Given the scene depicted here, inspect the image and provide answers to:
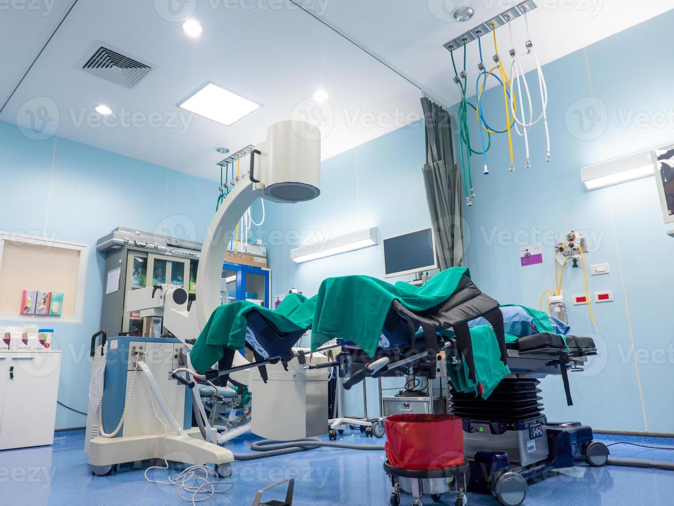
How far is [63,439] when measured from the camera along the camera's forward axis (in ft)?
15.1

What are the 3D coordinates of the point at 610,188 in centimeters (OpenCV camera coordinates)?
(221, -52, 373)

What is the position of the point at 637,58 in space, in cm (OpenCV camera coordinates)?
(245, -159, 375)

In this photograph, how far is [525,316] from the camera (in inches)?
84.0

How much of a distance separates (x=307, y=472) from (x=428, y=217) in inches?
118

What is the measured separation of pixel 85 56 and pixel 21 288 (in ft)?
8.18

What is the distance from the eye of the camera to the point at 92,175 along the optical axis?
5568mm

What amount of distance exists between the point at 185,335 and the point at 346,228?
3.17 meters

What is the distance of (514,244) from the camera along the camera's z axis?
13.9 ft

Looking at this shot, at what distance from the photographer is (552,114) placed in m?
4.14

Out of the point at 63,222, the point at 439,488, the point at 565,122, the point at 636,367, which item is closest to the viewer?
the point at 439,488

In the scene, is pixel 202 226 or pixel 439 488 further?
pixel 202 226

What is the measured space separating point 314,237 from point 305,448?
3168mm

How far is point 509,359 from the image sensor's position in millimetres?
2001

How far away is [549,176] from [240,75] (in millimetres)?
2985

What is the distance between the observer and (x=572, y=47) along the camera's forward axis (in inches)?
161

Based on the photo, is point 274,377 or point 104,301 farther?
point 104,301

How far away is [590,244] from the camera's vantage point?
3762 millimetres

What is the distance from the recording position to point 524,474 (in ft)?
7.06

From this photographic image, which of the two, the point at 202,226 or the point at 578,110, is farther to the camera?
the point at 202,226

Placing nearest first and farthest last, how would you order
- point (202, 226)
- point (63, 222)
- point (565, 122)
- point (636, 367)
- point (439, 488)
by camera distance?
point (439, 488) < point (636, 367) < point (565, 122) < point (63, 222) < point (202, 226)

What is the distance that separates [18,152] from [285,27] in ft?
10.9

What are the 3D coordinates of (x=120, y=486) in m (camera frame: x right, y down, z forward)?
(-1.16, 1.25, 2.52)
